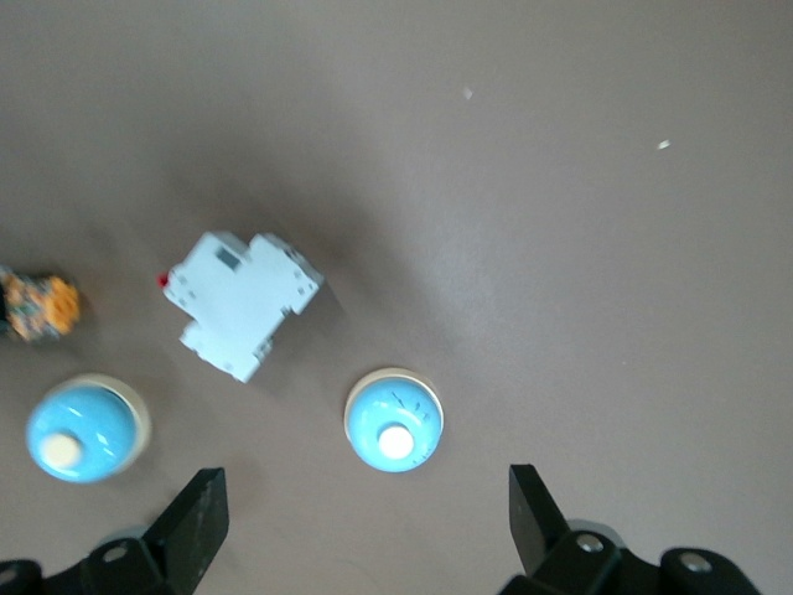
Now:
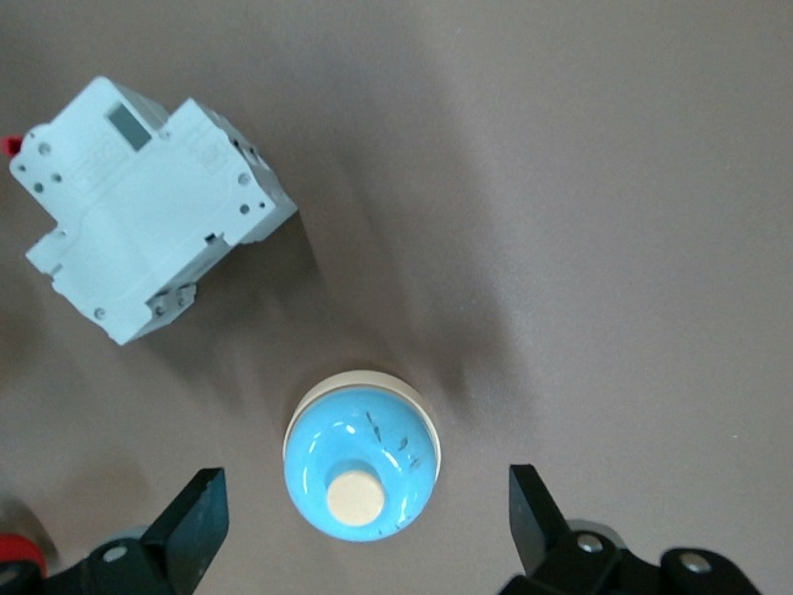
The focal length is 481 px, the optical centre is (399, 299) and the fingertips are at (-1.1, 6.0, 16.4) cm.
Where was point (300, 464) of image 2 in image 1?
[358, 431]
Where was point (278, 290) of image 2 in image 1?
[322, 328]
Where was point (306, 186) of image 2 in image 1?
[328, 264]
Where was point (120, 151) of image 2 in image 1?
[225, 273]
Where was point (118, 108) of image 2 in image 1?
[220, 249]
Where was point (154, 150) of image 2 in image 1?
[244, 269]
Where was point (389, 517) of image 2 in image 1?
[418, 451]
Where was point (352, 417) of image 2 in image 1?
[384, 397]
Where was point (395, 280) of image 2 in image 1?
[394, 310]
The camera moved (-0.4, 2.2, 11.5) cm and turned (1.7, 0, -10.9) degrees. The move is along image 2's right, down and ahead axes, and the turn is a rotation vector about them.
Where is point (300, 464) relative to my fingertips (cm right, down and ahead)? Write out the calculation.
In image 1: (358, 431)
Lens distortion: small
Without the rotation = (358, 431) rotated by (-1.7, 0, 10.9) degrees = (332, 436)
Parallax in x = 332 − 300 = 32 px
Pixels from centre = 332 − 399 = -67 px
Depth = (focal length × move right − pixels from centre × move ahead) ÷ parallax = (481 × (-0.4) − (-67) × 11.5) ÷ 32 = (-192.4 − (-770.5)) ÷ 32 = 578.1 ÷ 32 = 18.1 cm
Right of the camera = (x − centre x) × depth ÷ focal length = (300 − 399) × 18.1 ÷ 481 = -3.7 cm
Down from the camera = (y − centre y) × depth ÷ focal length = (464 − 299) × 18.1 ÷ 481 = 6.2 cm
Offset = (right, down, depth) − fingertips = (-3.7, 6.2, 18.1) − (-1.1, 6.0, 16.4) = (-2.6, 0.2, 1.7) cm
If I closed now, would that point be between the fingertips? no
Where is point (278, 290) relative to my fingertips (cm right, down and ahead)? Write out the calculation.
In image 1: (322, 328)
Lens distortion: small
Without the rotation = (322, 328) rotated by (-1.7, 0, 10.9) degrees = (316, 327)
Parallax in x = 316 − 278 = 38 px
Pixels from centre = 316 − 399 = -83 px
Depth = (focal length × move right − pixels from centre × move ahead) ÷ parallax = (481 × (-0.4) − (-83) × 11.5) ÷ 38 = (-192.4 − (-954.5)) ÷ 38 = 762.1 ÷ 38 = 20.1 cm
Right of the camera = (x − centre x) × depth ÷ focal length = (278 − 399) × 20.1 ÷ 481 = -5.1 cm
Down from the camera = (y − centre y) × depth ÷ focal length = (290 − 299) × 20.1 ÷ 481 = -0.4 cm
Offset = (right, down, depth) − fingertips = (-5.1, -0.4, 20.1) − (-1.1, 6.0, 16.4) = (-4.0, -6.4, 3.7) cm
If I closed now, would that point be between the fingertips? no
